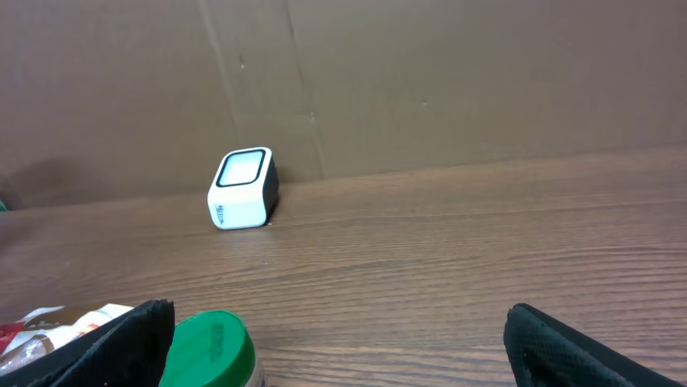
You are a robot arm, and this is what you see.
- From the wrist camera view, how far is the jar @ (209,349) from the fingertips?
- It measures 16.7 cm.
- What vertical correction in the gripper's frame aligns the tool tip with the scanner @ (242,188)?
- The gripper should go 13.9 cm down.
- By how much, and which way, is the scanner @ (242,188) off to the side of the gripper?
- Estimate: 14.9 cm to the left.
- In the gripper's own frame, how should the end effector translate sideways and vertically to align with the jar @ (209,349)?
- It's 8.5 cm to the left and 11.4 cm down in the gripper's frame.
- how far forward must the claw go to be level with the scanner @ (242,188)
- About 39.9 cm, forward only.
